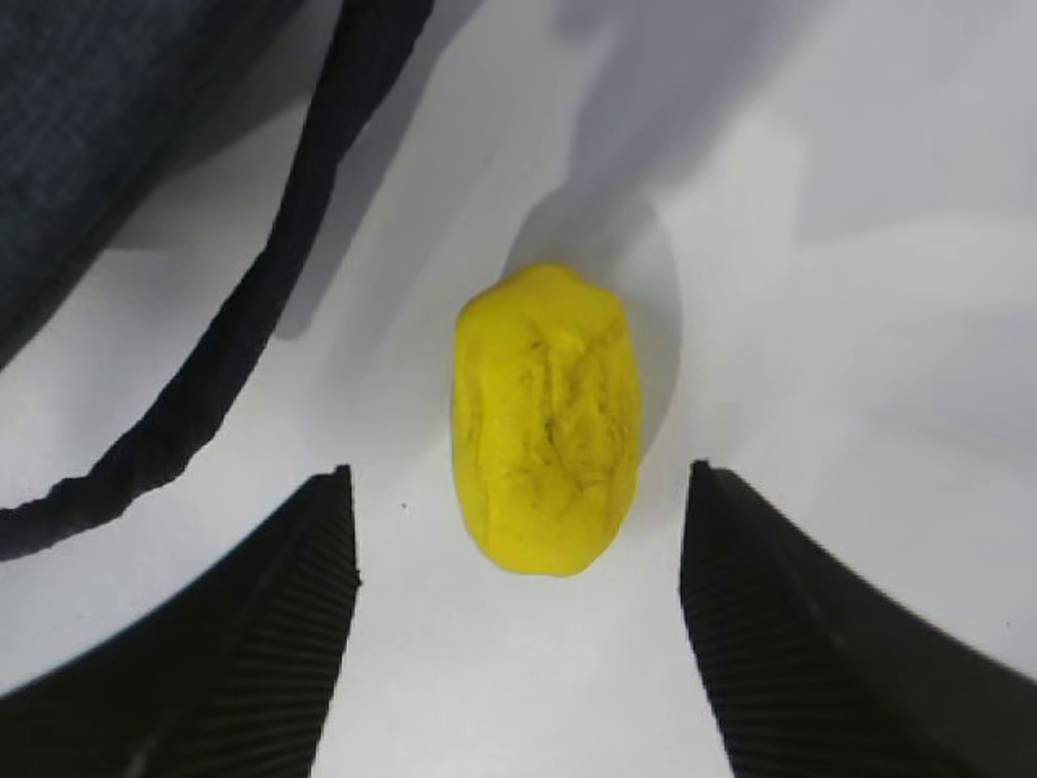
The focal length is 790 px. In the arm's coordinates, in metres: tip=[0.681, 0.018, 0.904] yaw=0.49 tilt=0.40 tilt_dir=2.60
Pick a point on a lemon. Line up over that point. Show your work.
Lemon: at (546, 422)
Spot straight below the gripper: (558, 458)
Gap right in the image: about -0.003 m
Gap up in the image: about 0.007 m
Image right, in the arm's axes = (cos(yaw), sin(yaw)) = (cos(0.49), sin(0.49)) = (0.882, 0.471)
Image up, in the arm's axes = (-sin(yaw), cos(yaw)) = (-0.471, 0.882)
Move = gap right * image right + gap up * image up = -0.003 * (0.882, 0.471) + 0.007 * (-0.471, 0.882) = (-0.006, 0.005) m
Goal = tip + move = (0.681, 0.018) + (-0.006, 0.005) = (0.675, 0.023) m
Length of the move = sqrt((-0.006)^2 + 0.005^2) = 0.008 m
Already lined up (within 0.02 m)? 0.008 < 0.02, so yes
